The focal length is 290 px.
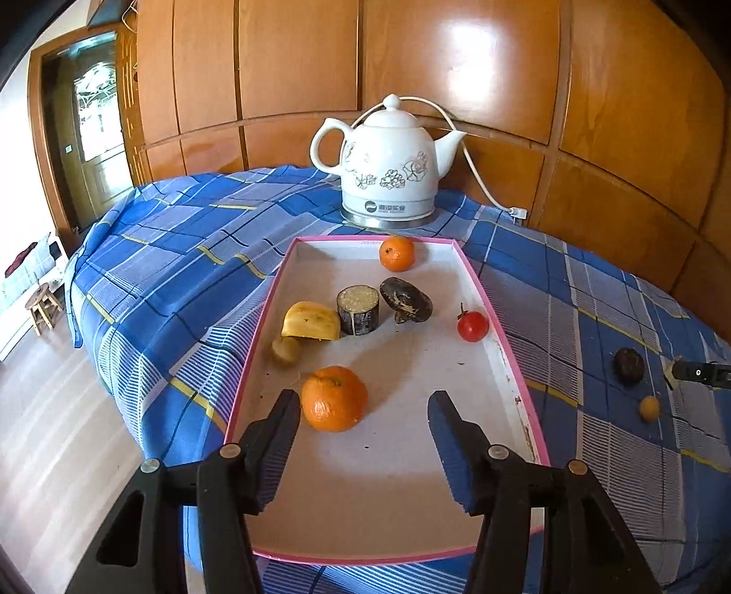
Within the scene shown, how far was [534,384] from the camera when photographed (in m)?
0.198

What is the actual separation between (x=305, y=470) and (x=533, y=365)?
0.201m

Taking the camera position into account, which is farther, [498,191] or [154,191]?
[154,191]

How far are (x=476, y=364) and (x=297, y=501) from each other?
165mm

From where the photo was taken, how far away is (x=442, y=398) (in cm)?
10.3

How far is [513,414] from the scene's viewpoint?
166 mm

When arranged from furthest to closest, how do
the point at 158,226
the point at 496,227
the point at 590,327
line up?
the point at 158,226
the point at 496,227
the point at 590,327

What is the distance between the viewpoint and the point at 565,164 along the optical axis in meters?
0.377

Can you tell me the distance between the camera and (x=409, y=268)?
12.36 inches

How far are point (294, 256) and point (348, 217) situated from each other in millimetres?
149

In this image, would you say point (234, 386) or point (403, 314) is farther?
point (403, 314)

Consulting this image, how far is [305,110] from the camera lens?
550mm

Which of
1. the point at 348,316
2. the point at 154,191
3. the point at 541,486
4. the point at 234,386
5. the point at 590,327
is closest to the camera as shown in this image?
the point at 541,486

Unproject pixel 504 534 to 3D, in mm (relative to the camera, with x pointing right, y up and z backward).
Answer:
(31, -50, -40)

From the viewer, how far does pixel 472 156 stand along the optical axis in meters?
0.463

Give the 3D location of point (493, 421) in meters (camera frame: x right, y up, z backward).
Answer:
(0.091, -0.086, -0.172)

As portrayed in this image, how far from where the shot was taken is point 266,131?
2.060ft

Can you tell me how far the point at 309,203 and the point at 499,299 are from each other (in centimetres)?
33.8

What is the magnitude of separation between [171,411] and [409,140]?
0.403 m

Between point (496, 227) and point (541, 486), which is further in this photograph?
point (496, 227)

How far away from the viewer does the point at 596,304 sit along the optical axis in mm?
293

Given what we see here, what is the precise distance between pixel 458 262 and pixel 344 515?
0.849 ft

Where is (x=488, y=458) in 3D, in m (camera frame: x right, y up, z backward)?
(0.036, -0.046, -0.068)
